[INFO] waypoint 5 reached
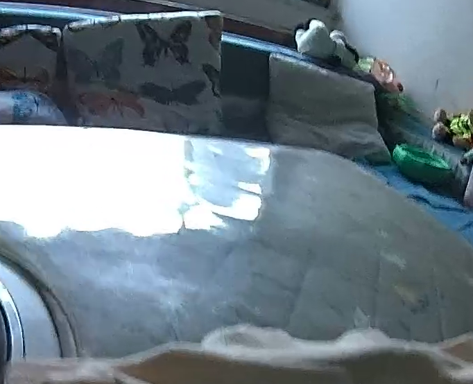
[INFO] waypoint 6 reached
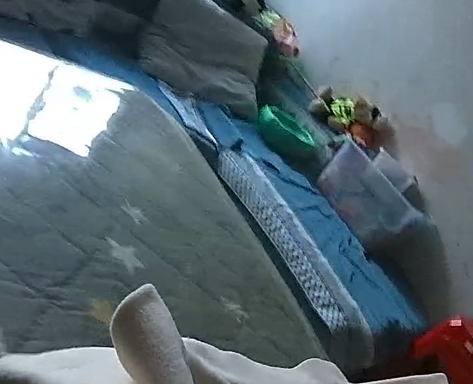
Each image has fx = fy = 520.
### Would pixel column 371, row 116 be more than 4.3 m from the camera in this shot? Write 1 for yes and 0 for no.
0

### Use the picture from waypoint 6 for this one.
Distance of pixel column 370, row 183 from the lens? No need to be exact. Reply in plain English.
1.9 m, roughly.

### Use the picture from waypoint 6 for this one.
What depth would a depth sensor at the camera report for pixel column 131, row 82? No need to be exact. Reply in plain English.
It's 1.7 m away.

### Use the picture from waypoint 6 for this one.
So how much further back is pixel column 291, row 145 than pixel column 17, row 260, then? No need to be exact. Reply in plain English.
By about 1.8 m.

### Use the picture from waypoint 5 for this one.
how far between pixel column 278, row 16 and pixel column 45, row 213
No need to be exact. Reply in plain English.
~2.9 m

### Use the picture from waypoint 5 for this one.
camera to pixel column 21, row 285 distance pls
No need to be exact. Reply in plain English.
Estimated at 0.3 m.

